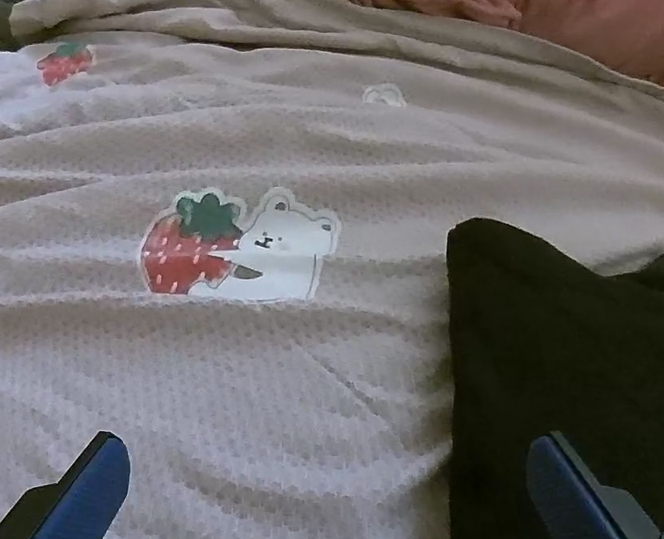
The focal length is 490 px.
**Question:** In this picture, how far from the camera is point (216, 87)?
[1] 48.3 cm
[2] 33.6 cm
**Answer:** 2

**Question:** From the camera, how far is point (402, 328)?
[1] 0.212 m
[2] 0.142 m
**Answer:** 1

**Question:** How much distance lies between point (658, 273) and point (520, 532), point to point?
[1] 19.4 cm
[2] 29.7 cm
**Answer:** 1

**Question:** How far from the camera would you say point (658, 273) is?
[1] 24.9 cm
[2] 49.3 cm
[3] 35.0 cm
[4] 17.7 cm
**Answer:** 1

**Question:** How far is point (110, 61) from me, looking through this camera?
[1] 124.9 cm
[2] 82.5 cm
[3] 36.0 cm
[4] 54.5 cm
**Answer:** 3

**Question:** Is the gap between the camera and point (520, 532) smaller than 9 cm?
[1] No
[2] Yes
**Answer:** 1

